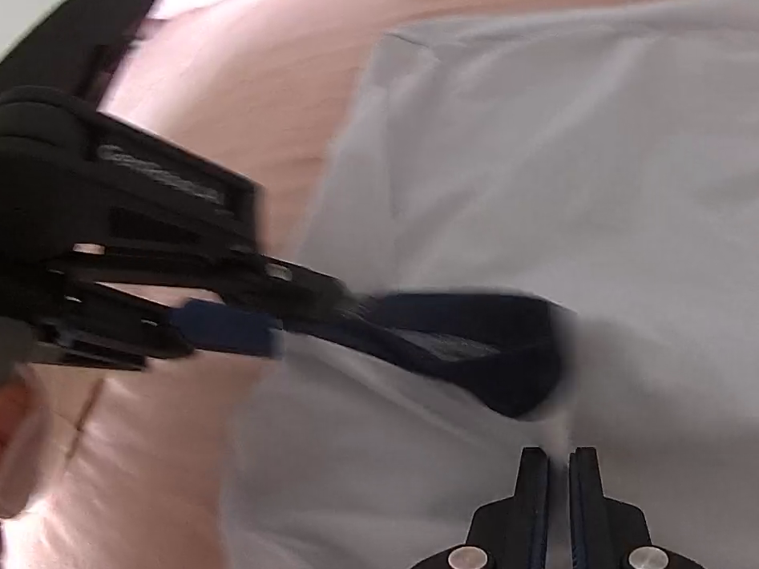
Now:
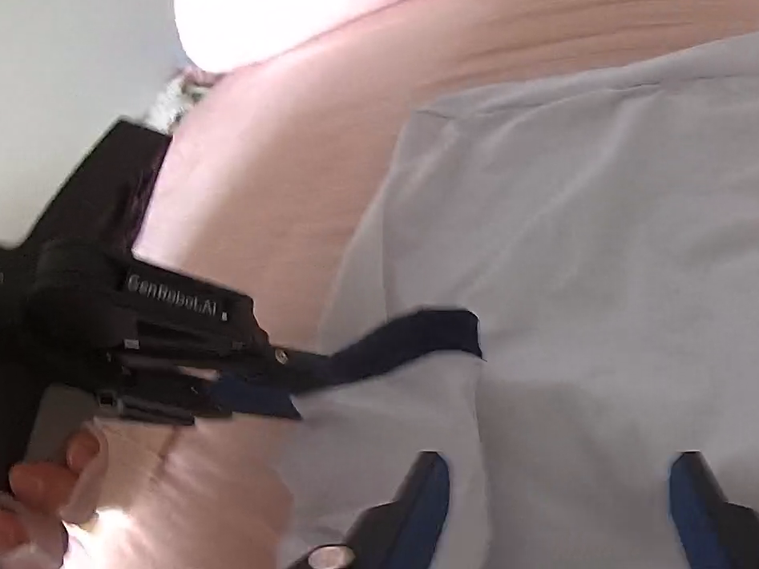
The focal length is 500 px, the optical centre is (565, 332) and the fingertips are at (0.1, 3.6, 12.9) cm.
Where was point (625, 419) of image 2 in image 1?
[674, 358]
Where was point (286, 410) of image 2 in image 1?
[263, 349]
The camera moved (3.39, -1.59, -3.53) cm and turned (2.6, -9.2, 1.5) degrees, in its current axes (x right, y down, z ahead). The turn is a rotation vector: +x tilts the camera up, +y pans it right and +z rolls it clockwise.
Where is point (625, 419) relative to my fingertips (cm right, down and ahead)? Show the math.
In image 1: (674, 358)
Lens distortion: small
Corrected for the turn = (674, 358) rotated by (-2.6, 9.2, -1.5) degrees = (763, 379)
Disparity in x = 763 − 625 = 138 px
Pixels from centre = 763 − 565 = 198 px
Depth = (focal length × move right − pixels from centre × move ahead) / disparity = (500 × 3.39 − 198 × (-3.53)) / 138 = (1695 − (-698.94)) / 138 = 2393.94 / 138 = 17.3 cm
Right of the camera = (x − centre x) × depth / focal length = (625 − 565) × 17.3 / 500 = 2.1 cm
Down from the camera = (y − centre y) × depth / focal length = (419 − 332) × 17.3 / 500 = 3.0 cm
Offset = (right, down, depth) − fingertips = (2.1, 3.0, 17.3) − (0.1, 3.6, 12.9) = (2.0, -0.6, 4.4) cm
Between the fingers? no
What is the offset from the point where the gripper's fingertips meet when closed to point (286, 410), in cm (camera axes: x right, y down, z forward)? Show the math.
In image 1: (263, 349)
Lens distortion: too large to triangulate
Depth ≈ 19.9 cm
Right of the camera ≈ -12.7 cm
Down from the camera ≈ 3.6 cm
Offset = (right, down, depth) − fingertips = (-12.7, 3.6, 19.9) − (0.1, 3.6, 12.9) = (-12.8, 0.0, 7.0) cm
Between the fingers? no
